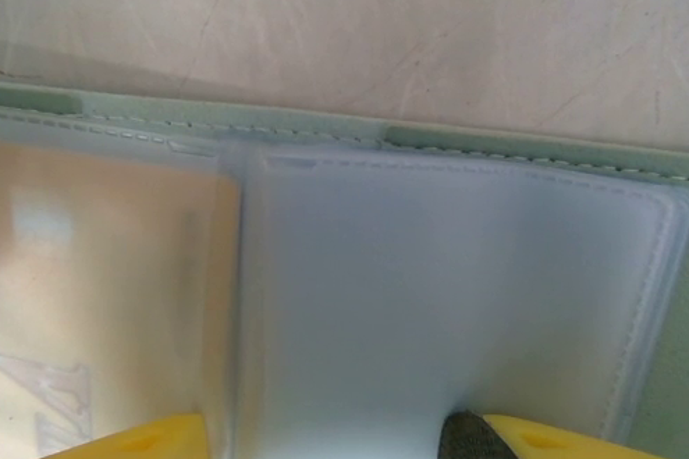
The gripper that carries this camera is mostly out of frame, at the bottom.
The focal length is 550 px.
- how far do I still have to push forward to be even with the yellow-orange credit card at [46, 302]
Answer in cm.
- 0.6 cm
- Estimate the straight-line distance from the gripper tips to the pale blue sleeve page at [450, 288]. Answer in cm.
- 3.4 cm
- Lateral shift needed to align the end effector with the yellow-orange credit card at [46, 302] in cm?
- left by 4.8 cm
